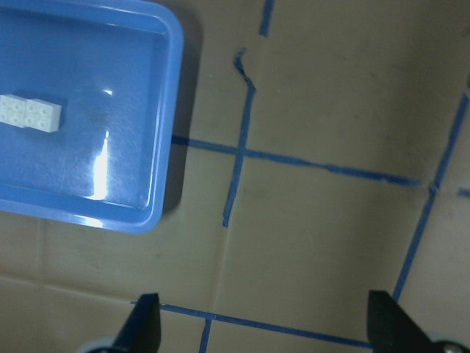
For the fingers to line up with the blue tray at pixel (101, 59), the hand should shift 17.1 cm left.
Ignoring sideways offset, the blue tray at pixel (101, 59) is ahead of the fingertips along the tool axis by 26.0 cm.
